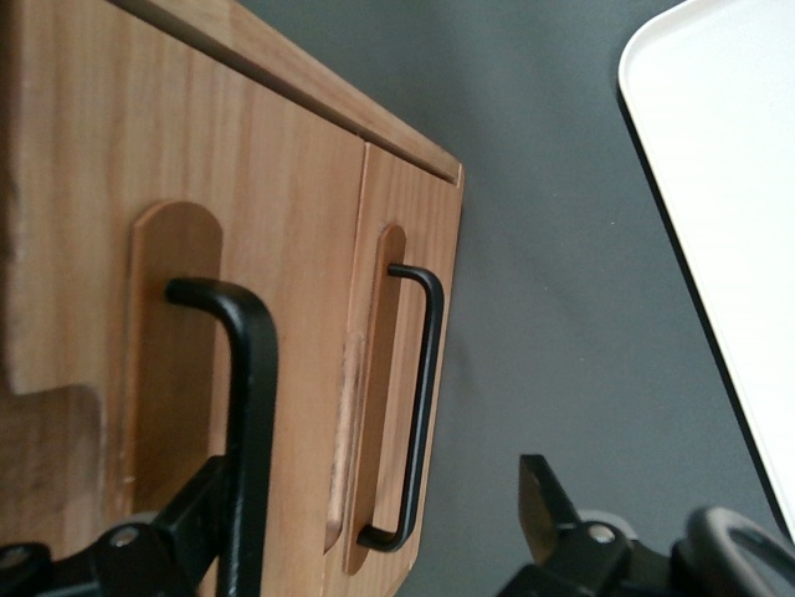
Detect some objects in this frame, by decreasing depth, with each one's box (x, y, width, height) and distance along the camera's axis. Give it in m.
- white tray: [619, 0, 176, 536], 0.311 m
- wooden cabinet: [0, 0, 461, 596], 0.114 m

